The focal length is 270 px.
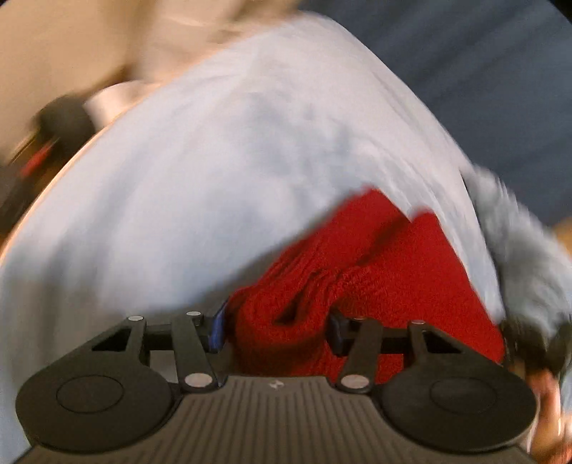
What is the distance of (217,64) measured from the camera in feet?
0.940

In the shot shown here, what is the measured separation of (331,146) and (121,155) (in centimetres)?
26.1

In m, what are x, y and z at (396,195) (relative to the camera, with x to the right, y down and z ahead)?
(0.191, -0.071, 0.397)

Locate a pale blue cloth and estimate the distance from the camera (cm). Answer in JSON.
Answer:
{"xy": [200, 185], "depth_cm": 20.5}

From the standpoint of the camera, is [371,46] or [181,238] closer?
[181,238]

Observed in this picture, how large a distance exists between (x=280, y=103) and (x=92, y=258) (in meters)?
0.280

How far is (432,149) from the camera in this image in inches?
26.78

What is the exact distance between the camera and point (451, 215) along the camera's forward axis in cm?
54.0

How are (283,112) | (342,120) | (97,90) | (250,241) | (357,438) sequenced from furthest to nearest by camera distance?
(97,90) > (342,120) > (283,112) > (250,241) > (357,438)

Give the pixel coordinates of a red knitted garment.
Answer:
(375, 261)

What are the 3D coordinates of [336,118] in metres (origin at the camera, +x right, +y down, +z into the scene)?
(0.093, -0.194, 0.386)

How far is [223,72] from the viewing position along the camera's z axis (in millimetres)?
282

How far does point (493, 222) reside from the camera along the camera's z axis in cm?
68.7

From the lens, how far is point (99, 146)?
0.169 m

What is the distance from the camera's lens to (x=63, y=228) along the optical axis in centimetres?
13.6

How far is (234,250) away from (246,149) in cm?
10.7

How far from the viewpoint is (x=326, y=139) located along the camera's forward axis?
337 mm

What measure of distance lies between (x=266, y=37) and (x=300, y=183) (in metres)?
0.359

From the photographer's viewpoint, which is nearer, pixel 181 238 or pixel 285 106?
pixel 181 238
